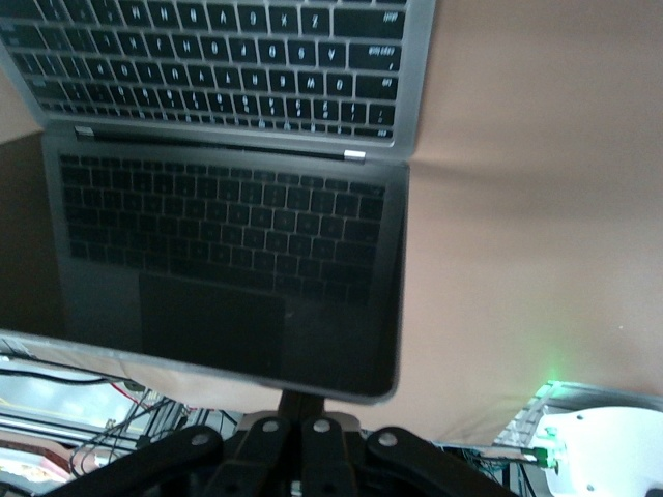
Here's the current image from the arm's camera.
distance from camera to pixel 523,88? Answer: 24.6 centimetres
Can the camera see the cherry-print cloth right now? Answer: no
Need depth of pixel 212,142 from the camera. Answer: 30.5 centimetres
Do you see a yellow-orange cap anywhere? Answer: no
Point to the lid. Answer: 229,260
